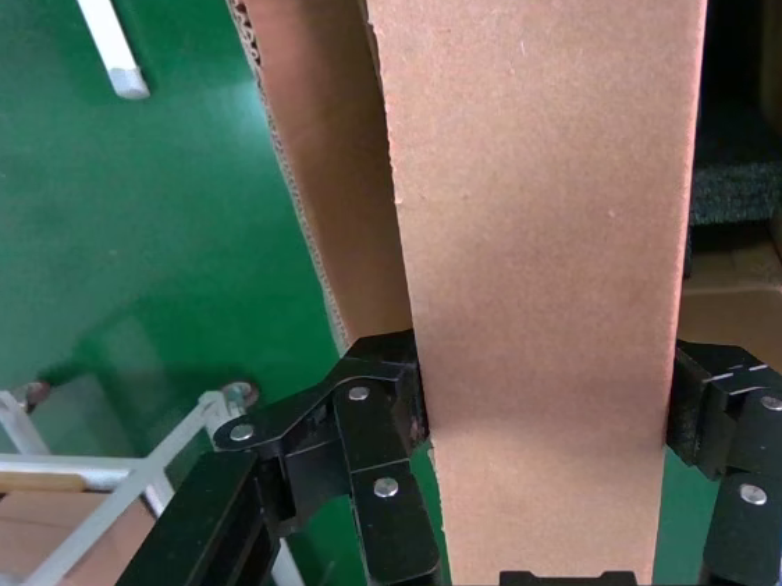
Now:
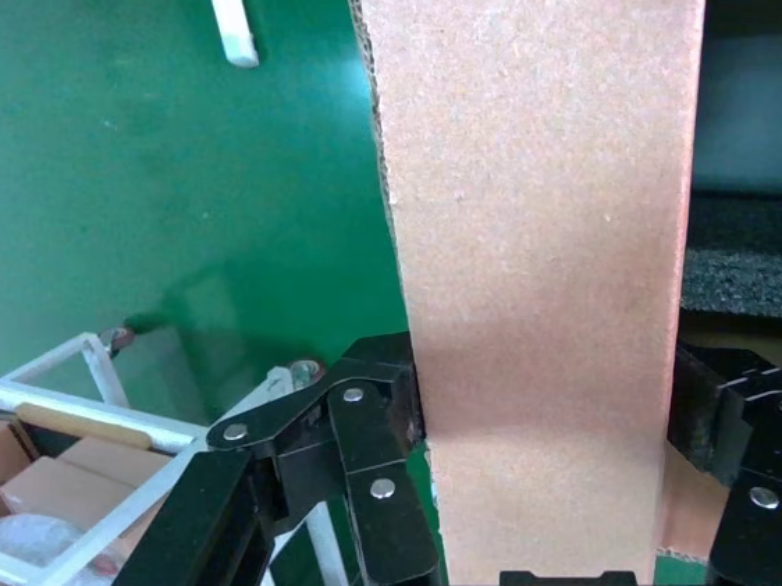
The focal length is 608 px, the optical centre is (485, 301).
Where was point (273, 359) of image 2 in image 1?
[203, 386]
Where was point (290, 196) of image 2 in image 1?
[198, 222]
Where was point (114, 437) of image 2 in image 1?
[43, 486]
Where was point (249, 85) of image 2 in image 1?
[142, 116]
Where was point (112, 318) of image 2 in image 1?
[22, 372]
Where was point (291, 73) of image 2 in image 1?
[184, 101]
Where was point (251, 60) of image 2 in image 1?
[141, 92]
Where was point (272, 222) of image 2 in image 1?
[183, 250]
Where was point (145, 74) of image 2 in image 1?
[28, 116]
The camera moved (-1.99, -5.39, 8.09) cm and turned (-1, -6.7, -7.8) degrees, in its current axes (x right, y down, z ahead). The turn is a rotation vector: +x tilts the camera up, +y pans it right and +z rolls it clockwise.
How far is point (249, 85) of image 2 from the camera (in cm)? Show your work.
Match in image 1: (142, 116)
Lens distortion: small
Corrected for the turn = (142, 116) rotated by (1, 6.7, 7.8) degrees = (255, 77)
Parallax in y = 77 - 85 = -8 px, too small to triangulate
Depth by eye ≈ 154.5 cm
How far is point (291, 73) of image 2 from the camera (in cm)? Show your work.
Match in image 1: (184, 101)
Lens distortion: small
Corrected for the turn = (184, 101) rotated by (1, 6.7, 7.8) degrees = (295, 66)
Parallax in y = 66 - 73 = -7 px, too small to triangulate
Depth by eye ≈ 148.3 cm
